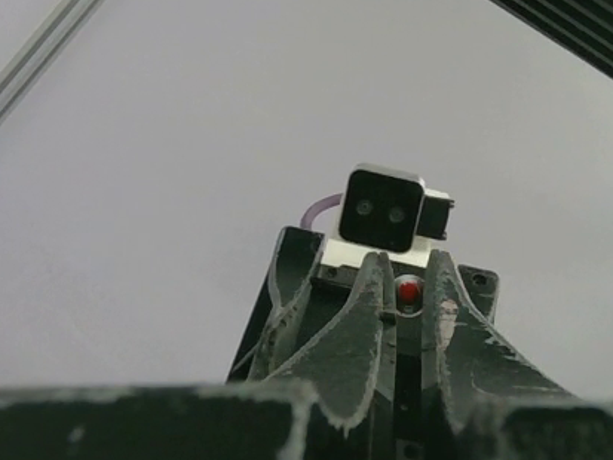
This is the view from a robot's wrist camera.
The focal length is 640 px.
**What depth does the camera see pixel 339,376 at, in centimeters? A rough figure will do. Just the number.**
8

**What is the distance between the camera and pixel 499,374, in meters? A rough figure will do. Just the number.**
0.08

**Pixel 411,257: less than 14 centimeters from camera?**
Nope.

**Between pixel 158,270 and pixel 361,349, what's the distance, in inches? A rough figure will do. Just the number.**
33

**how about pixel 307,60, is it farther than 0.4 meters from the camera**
Yep.

